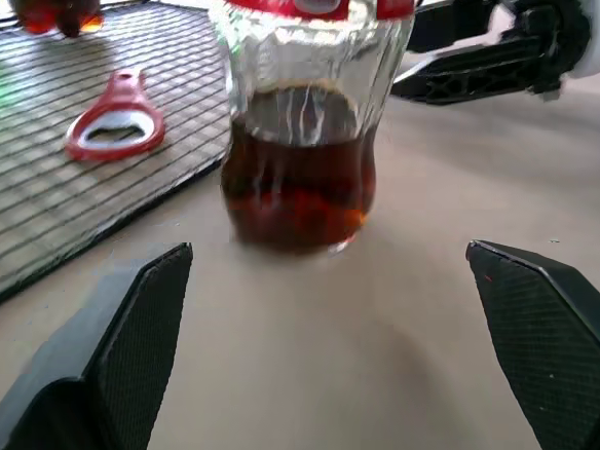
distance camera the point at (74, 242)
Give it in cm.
Close to 13.6cm.
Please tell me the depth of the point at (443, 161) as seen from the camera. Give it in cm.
19.7cm, roughly.
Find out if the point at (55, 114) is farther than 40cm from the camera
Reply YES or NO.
NO
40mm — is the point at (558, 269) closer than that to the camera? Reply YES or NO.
NO
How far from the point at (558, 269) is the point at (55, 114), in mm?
About 231mm apart.
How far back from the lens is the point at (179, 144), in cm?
19.3cm, roughly.
